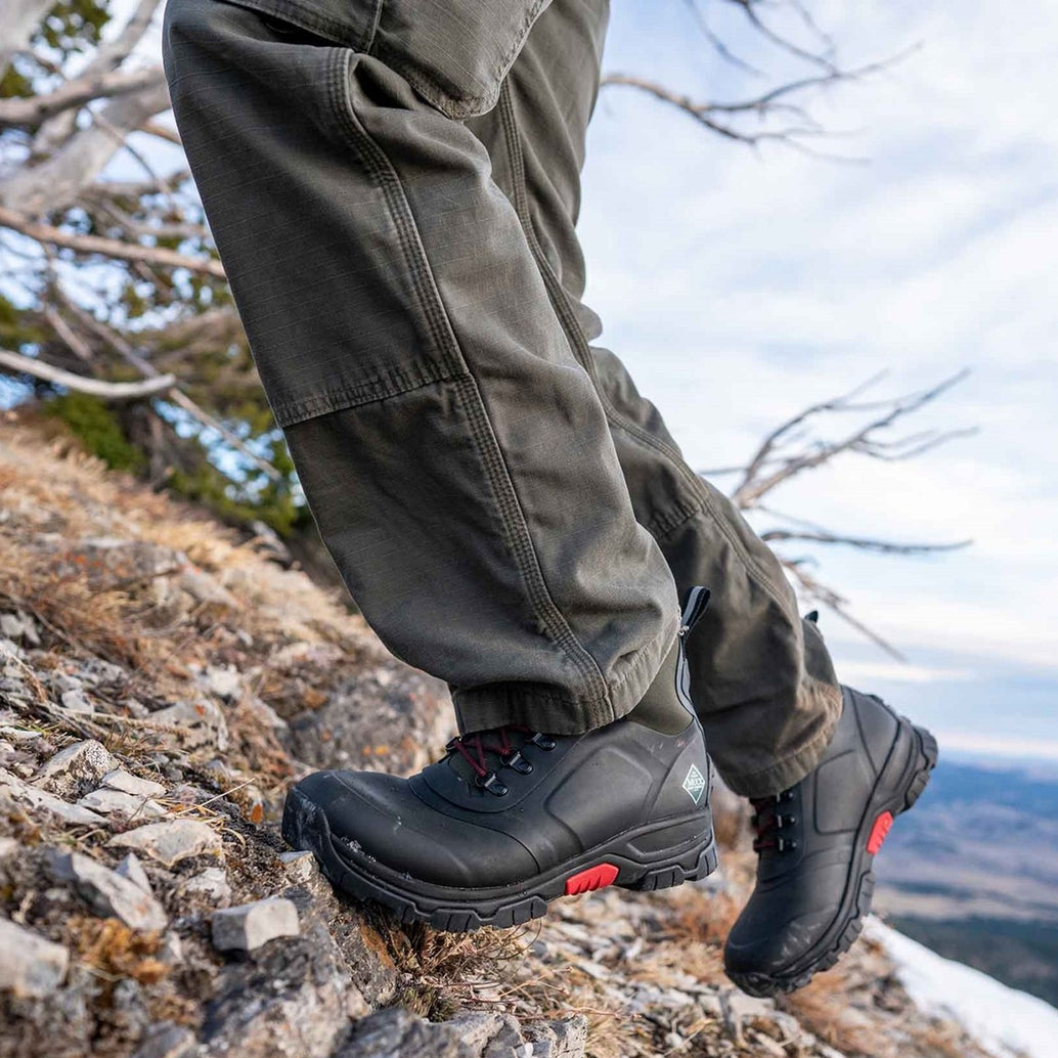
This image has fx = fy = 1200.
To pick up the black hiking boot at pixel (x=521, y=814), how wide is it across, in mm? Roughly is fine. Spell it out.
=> One hundred thirty-eight millimetres.
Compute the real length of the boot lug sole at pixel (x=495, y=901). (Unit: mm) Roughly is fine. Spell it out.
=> Three hundred ten millimetres.
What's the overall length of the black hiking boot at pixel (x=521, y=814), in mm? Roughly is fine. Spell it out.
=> Three hundred ten millimetres.
